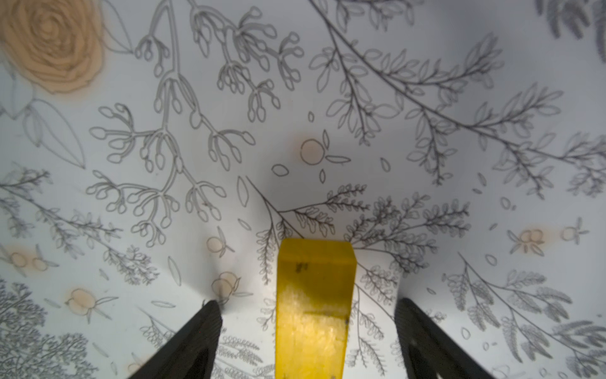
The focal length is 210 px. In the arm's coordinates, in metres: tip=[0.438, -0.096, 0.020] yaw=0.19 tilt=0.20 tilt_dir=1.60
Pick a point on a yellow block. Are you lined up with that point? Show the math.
Yellow block: at (316, 265)
Where the gripper would land: (306, 309)
Error right in the picture: about 0.004 m
Error up in the picture: about 0.029 m
Picture right, in the arm's axes = (cos(yaw), sin(yaw)) = (cos(0.19), sin(0.19)) = (0.982, 0.189)
Picture up, in the arm's axes = (-sin(yaw), cos(yaw)) = (-0.189, 0.982)
Move = error right * picture right + error up * picture up = 0.004 * (0.982, 0.189) + 0.029 * (-0.189, 0.982) = (-0.002, 0.029) m
Target = tip + move = (0.438, -0.096) + (-0.002, 0.029) = (0.436, -0.067) m
Length of the move = sqrt((-0.002)^2 + 0.029^2) = 0.029 m
Lined up (within 0.02 m)? 0.029 >= 0.02, so no
